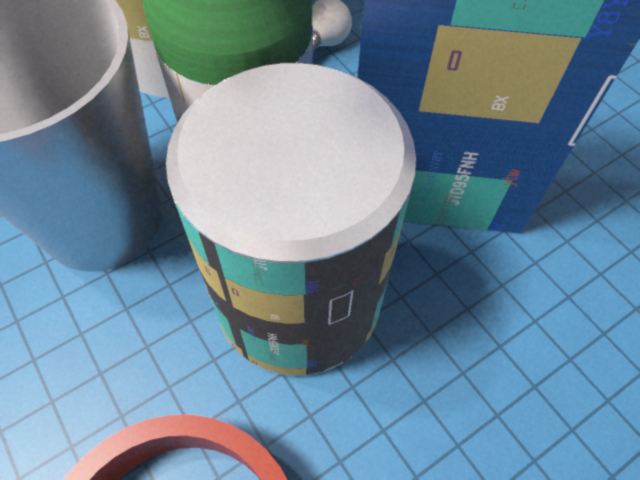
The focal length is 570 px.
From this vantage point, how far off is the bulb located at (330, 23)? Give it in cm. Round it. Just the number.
33
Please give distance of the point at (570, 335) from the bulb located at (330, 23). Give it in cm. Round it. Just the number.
21
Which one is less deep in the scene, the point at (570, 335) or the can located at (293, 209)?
can located at (293, 209)
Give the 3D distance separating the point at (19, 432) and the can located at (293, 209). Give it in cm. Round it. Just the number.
16
